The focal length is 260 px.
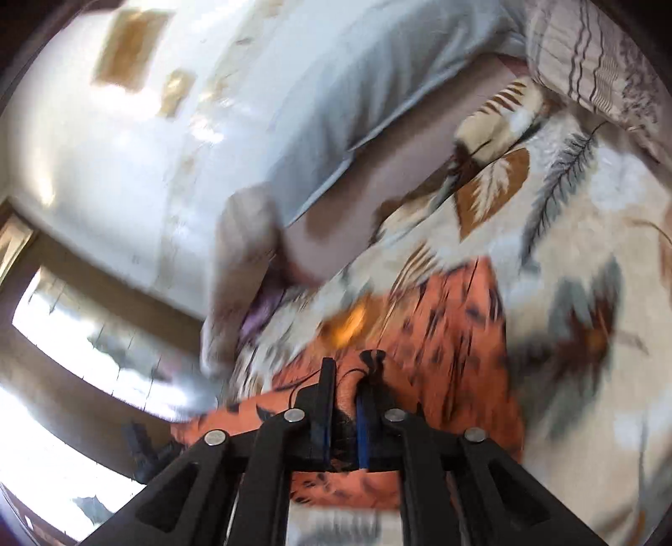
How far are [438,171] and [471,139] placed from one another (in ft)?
0.256

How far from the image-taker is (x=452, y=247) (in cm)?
32.9

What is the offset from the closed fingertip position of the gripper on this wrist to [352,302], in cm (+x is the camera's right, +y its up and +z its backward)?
(2.1, 2.4, -35.0)

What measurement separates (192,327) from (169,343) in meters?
0.164

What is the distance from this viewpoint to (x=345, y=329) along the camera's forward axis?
0.436m

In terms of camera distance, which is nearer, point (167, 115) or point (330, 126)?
point (330, 126)

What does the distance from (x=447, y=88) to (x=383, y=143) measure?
15.3cm

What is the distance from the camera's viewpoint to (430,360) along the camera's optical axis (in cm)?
26.4

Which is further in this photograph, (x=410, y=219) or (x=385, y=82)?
(x=410, y=219)

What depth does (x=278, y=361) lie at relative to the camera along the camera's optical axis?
25.11 inches

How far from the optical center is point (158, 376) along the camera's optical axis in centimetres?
102.1

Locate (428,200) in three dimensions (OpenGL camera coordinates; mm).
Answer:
(142, 155, -381)

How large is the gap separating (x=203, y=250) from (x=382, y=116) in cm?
98.6

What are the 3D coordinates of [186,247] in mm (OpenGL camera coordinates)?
(-694, 219, -1006)

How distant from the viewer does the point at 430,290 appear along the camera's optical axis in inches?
12.31

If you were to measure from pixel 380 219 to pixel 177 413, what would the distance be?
1.271 m

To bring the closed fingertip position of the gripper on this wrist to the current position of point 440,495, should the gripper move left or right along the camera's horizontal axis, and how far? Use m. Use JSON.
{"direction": "right", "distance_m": 0.023}

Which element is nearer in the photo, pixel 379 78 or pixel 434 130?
pixel 379 78

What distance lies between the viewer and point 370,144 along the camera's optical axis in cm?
38.9

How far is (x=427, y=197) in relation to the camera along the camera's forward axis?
38.0cm

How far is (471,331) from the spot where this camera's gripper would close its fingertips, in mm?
167

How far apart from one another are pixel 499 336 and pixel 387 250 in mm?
272

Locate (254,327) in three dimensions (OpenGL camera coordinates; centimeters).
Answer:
(-24.8, -9.2, -71.8)

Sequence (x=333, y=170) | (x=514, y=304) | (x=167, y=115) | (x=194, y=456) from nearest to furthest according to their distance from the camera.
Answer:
(x=194, y=456), (x=514, y=304), (x=333, y=170), (x=167, y=115)

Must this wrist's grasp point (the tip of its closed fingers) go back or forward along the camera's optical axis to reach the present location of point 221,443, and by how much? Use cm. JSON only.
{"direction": "back", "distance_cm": 6.7}

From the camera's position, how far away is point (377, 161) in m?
0.404

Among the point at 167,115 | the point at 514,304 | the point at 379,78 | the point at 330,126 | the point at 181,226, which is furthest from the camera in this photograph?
the point at 181,226
